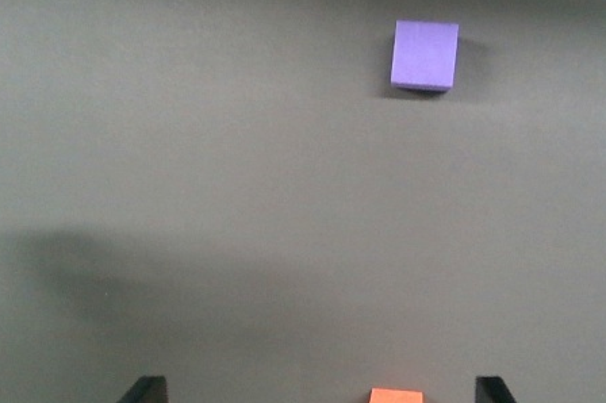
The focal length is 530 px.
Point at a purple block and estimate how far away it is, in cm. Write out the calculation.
Location: (425, 46)
Opposite edges: (421, 89), (427, 22)
Size in the image = √((427 - 421)² + (89 - 22)²) = 67 px
Real size ≈ 6.5 cm
Distance from the camera = focal length × real size / size in the image = 530 × 6.5 / 67 = 51.4 cm
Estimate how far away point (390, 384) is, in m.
0.626
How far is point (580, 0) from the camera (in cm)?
54.1
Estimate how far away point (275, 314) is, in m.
0.631
